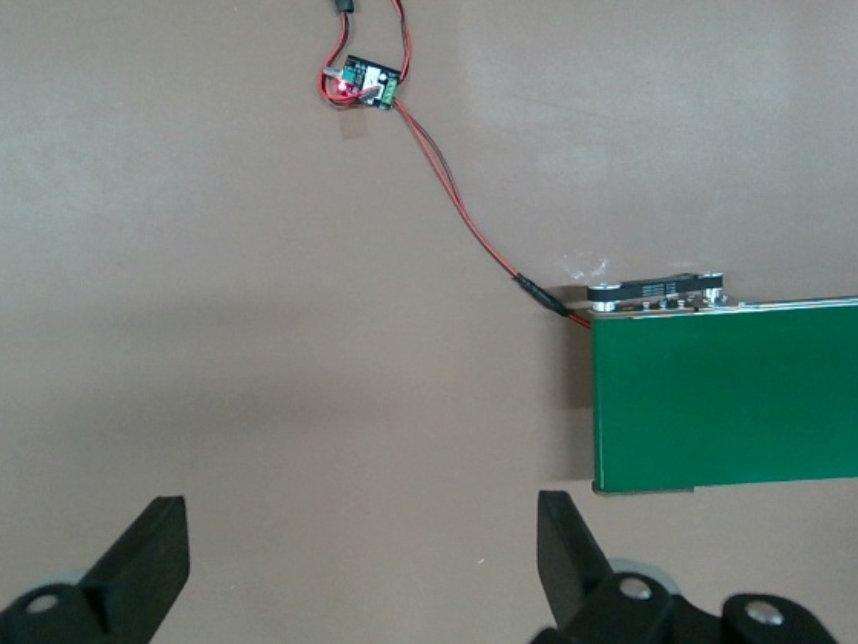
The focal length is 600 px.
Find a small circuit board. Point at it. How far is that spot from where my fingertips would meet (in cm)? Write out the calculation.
Where the fingertips would meet: at (365, 507), depth ≈ 16.4 cm
Small circuit board: at (362, 75), depth ≈ 51.1 cm
Forward = object depth - fingertip depth = 51.1 - 16.4 = 34.7 cm
Right of the fingertips ≈ -2.5 cm
Down from the fingertips ≈ -24.0 cm
Distance = √(forward² + right² + down²) = √(34.7² + (-2.5)² + (-24.0)²) = 42.3 cm
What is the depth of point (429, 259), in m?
0.544
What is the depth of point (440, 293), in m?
0.548
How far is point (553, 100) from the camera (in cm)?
52.2
